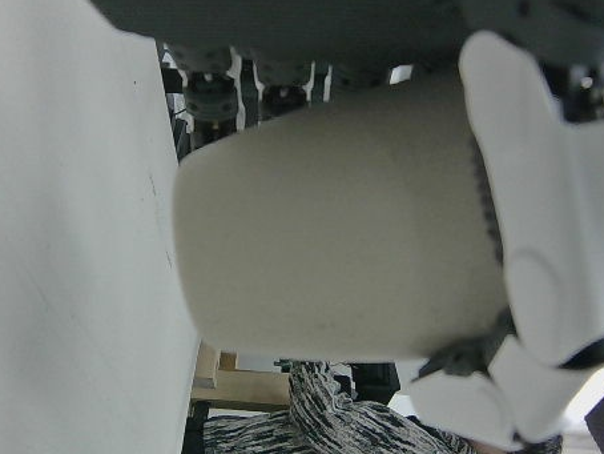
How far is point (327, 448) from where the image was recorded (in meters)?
1.395

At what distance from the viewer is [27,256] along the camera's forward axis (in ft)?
1.486

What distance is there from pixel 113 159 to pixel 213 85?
522 mm

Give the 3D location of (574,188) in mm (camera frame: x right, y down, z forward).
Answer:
(33, -5, 76)

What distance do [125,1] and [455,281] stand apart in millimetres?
69

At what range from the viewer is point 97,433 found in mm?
674

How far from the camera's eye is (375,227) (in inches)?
4.34

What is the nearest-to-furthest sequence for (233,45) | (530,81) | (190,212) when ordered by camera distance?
1. (530,81)
2. (233,45)
3. (190,212)

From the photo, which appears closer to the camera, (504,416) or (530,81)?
(530,81)

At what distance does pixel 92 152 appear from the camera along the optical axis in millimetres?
572

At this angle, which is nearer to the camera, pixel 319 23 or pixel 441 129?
pixel 319 23

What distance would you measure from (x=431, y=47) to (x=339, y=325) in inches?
2.06

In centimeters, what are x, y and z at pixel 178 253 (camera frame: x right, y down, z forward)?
(-2.5, 0.5, 12.5)

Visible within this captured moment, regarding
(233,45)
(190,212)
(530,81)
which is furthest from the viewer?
(190,212)

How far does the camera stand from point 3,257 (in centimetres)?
41.4

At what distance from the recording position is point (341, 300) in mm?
114

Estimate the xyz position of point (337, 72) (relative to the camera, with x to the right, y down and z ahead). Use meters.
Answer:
(0.007, -0.032, 0.128)

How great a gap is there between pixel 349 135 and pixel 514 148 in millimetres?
41

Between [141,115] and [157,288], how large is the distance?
292 millimetres

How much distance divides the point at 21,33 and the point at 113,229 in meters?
0.285

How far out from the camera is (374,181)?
0.365 feet

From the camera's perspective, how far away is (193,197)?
12.4 centimetres
